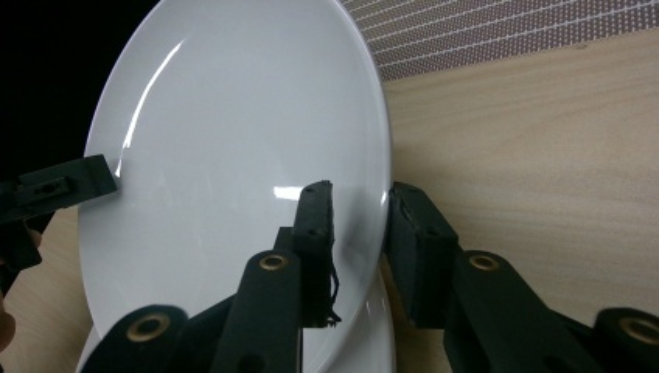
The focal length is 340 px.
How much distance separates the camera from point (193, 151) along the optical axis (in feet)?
0.599

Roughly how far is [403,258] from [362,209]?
22mm

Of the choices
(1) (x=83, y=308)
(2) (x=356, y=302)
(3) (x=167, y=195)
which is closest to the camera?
(2) (x=356, y=302)

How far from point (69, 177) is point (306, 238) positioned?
0.599 feet

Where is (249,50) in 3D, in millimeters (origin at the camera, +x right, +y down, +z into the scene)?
(-40, -68, 169)

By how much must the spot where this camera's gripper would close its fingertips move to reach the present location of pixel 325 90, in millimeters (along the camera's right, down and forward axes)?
(-10, -43, 18)

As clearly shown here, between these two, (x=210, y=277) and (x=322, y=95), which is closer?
(x=322, y=95)

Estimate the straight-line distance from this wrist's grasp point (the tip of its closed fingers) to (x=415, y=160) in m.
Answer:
0.060

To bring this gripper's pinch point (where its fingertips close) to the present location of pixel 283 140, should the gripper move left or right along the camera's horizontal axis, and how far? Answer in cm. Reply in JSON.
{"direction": "left", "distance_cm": 2.9}

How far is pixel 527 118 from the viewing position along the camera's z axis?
13.7 cm

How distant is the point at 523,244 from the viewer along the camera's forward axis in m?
0.119

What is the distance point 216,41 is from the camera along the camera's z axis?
0.180 m

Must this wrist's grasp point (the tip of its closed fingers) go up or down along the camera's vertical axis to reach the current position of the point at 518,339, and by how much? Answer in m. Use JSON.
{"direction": "down", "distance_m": 0.016}

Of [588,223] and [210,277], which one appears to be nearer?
[588,223]

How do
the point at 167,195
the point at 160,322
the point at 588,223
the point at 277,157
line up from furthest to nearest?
the point at 167,195 → the point at 277,157 → the point at 588,223 → the point at 160,322

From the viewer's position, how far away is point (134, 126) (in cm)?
19.8

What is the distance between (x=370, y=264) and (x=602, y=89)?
114mm

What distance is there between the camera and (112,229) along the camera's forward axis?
0.654 ft

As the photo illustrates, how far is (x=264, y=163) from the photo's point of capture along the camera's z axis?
0.527 ft

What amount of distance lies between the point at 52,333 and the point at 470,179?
0.367 metres

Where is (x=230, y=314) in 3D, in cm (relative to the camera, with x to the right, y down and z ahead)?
(-1.6, 2.1, 5.5)

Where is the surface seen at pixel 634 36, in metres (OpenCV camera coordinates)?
(0.117, -0.057, 0.128)

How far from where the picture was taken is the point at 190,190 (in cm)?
18.2

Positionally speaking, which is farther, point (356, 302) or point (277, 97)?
point (277, 97)

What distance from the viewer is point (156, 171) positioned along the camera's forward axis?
0.633 ft

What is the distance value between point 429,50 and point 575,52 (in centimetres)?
6.9

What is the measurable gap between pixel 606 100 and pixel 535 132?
2.5cm
